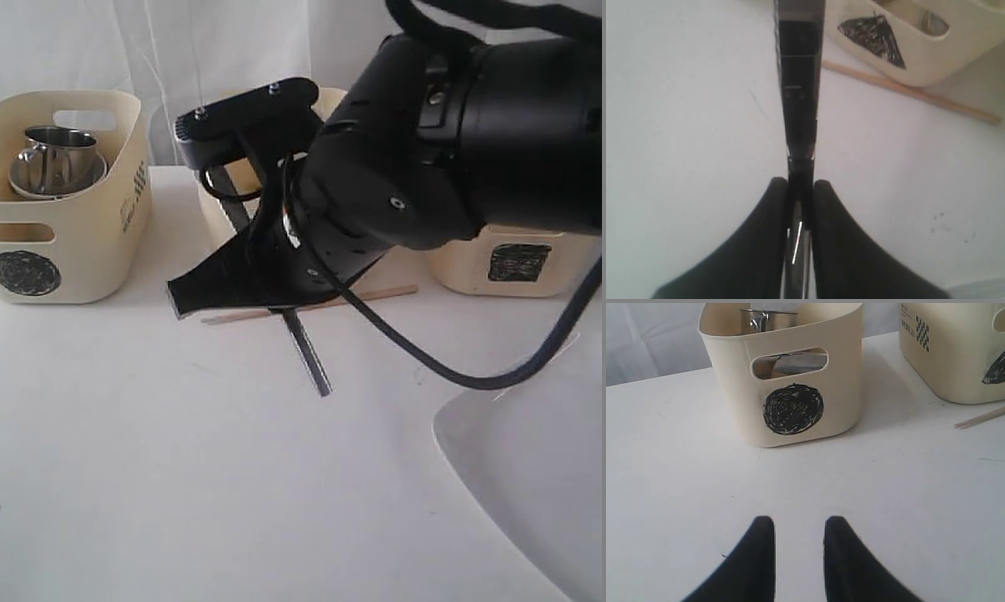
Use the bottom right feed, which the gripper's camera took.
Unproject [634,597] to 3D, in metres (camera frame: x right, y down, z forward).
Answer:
(-0.140, 0.118, 0.317)

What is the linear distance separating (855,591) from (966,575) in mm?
259

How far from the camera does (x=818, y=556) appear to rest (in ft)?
1.090

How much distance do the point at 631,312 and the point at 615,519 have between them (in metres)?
0.438

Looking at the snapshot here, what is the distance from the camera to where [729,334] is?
21.90 inches

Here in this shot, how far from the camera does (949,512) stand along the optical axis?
1.172ft

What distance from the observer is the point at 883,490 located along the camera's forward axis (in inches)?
15.40

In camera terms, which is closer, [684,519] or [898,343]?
[684,519]

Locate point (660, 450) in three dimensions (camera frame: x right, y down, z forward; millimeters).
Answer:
(-190, -2, 503)

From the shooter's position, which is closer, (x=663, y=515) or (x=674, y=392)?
(x=663, y=515)

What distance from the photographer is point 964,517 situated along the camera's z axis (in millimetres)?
350

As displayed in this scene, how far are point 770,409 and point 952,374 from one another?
8.88 inches

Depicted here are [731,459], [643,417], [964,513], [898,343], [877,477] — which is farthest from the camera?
[898,343]

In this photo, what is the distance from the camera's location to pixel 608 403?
64.3 centimetres

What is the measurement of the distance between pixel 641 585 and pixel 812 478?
19.2 cm

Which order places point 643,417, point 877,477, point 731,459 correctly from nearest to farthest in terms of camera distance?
point 877,477
point 731,459
point 643,417

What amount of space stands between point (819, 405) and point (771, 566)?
340mm

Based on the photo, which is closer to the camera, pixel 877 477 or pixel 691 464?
pixel 877 477

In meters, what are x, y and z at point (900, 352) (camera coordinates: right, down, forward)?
(0.161, -0.169, 0.658)

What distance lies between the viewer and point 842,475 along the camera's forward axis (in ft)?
1.374

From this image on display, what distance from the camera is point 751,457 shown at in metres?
0.465

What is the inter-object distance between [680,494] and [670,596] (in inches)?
5.22

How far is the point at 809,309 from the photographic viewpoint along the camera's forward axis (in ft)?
1.969
